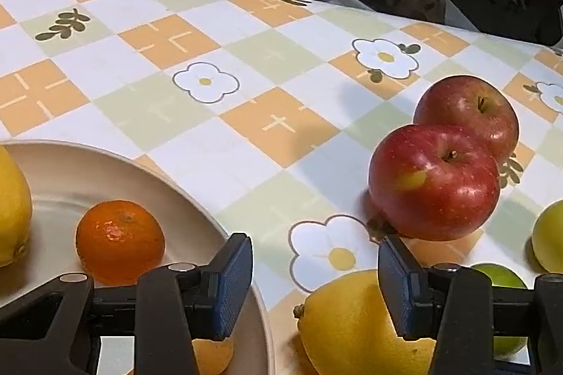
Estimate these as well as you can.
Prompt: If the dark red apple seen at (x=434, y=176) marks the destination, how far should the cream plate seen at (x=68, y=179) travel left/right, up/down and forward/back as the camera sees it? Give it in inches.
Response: right 6.8 inches / up 0.1 inches / forward 0.6 inches

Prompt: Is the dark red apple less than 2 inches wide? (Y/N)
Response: N

